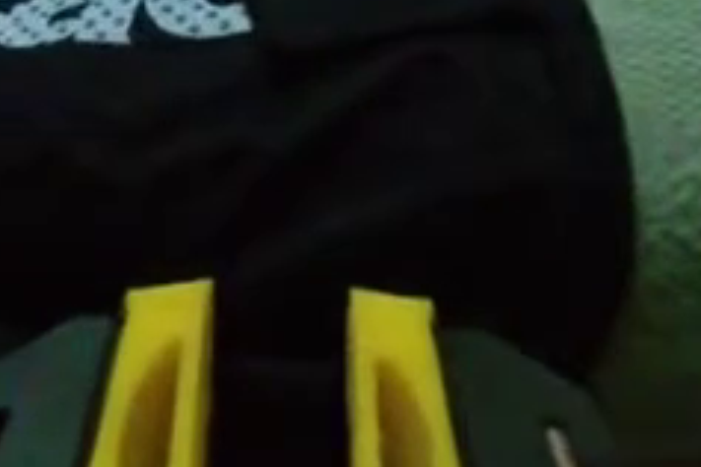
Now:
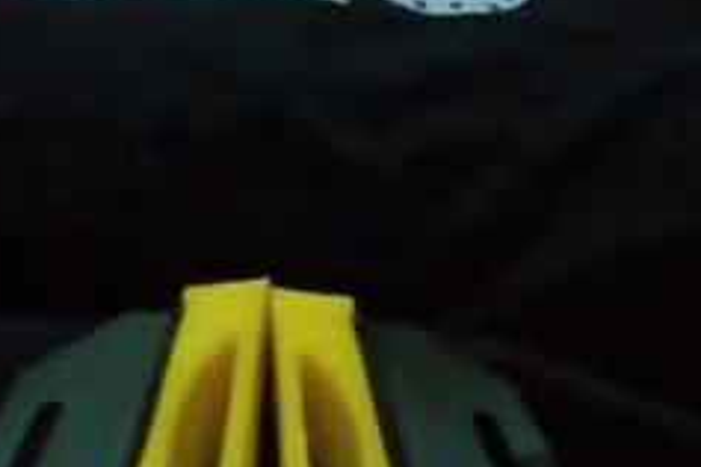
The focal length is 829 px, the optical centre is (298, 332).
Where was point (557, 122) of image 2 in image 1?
[291, 130]
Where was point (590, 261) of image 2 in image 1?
[306, 253]
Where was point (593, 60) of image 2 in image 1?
[340, 65]
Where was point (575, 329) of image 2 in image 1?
[297, 312]
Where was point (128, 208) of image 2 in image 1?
out of view
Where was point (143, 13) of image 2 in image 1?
out of view
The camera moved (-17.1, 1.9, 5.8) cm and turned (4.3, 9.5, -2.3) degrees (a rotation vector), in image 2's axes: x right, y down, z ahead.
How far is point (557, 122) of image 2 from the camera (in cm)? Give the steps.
In image 1: (291, 130)
Lens distortion: too large to triangulate
Estimated depth ≈ 32.8 cm
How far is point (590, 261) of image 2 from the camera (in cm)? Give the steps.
In image 1: (306, 253)
Lens distortion: too large to triangulate
Estimated depth ≈ 31.3 cm
